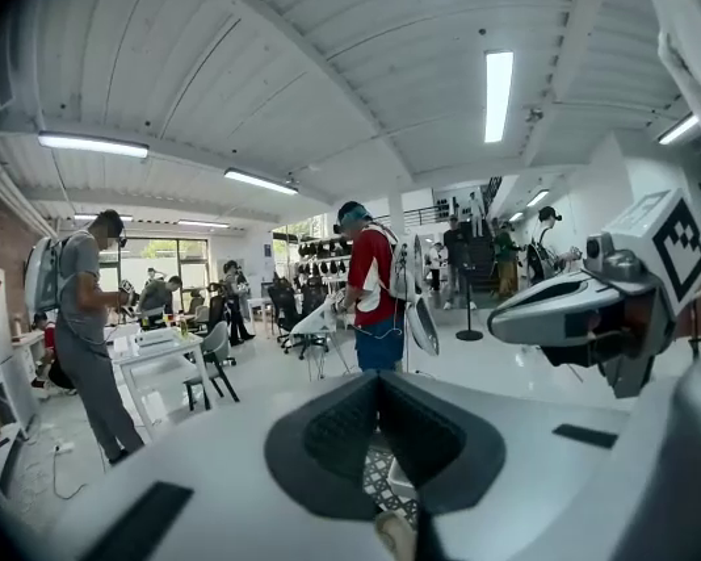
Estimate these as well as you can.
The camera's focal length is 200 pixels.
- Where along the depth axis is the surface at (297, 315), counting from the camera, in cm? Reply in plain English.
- Roughly 320 centimetres from the viewpoint.
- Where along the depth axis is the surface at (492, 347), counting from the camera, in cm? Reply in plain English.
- Roughly 212 centimetres from the viewpoint.
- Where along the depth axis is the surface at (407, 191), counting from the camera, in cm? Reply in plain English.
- Roughly 341 centimetres from the viewpoint.
